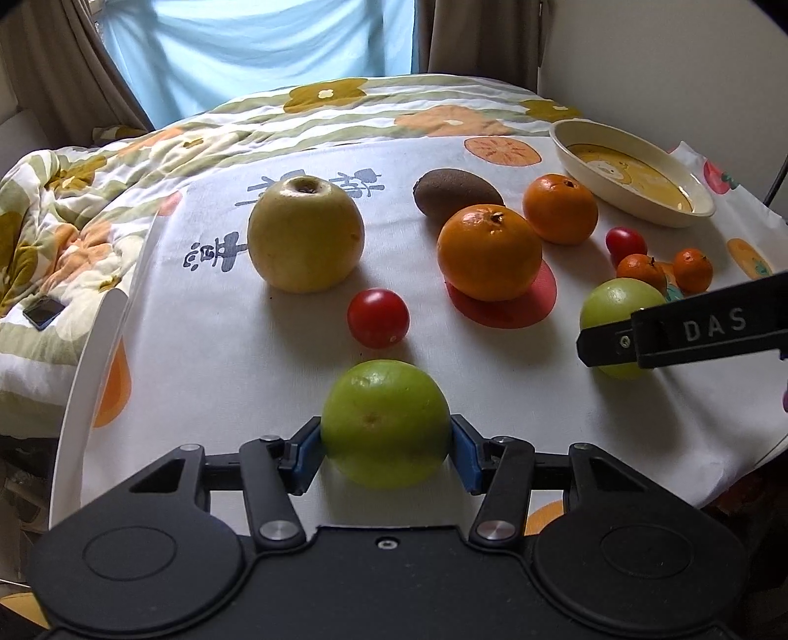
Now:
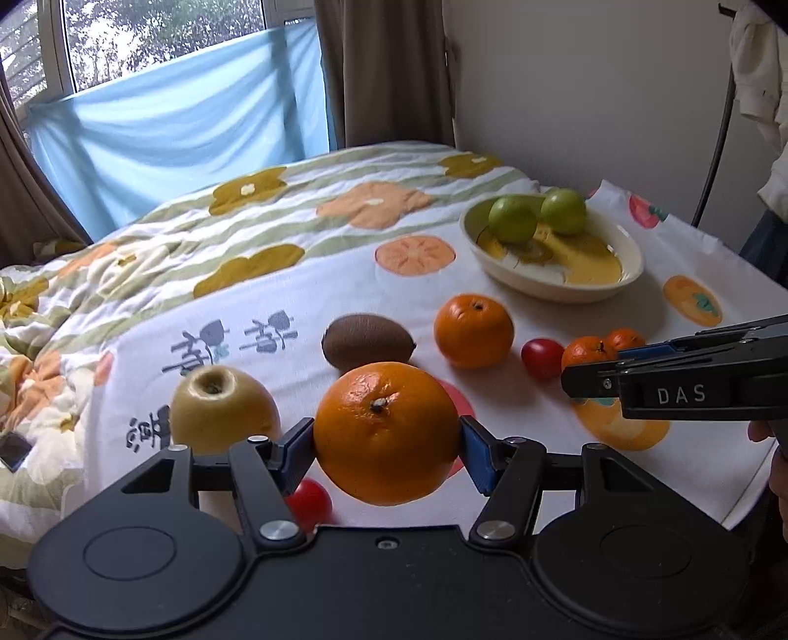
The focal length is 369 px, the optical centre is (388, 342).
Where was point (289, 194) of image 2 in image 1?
[368, 103]
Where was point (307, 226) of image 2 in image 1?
[384, 131]
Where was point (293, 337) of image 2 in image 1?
[379, 189]
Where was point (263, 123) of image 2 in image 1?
[347, 38]
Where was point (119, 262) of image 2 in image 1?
[185, 144]
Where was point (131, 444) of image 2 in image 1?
[189, 264]
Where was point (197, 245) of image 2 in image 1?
[269, 136]
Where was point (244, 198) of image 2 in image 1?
[321, 101]
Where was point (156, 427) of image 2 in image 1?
[221, 249]
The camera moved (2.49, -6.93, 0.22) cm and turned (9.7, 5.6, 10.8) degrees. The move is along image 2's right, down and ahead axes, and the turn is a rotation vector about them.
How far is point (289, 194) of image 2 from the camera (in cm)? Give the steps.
Match in image 1: (368, 103)
Lens distortion: too large to triangulate
Estimated depth: about 101.1 cm
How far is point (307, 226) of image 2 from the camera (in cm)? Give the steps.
Match in image 1: (384, 131)
Lens distortion: too large to triangulate
Estimated depth: about 84.1 cm
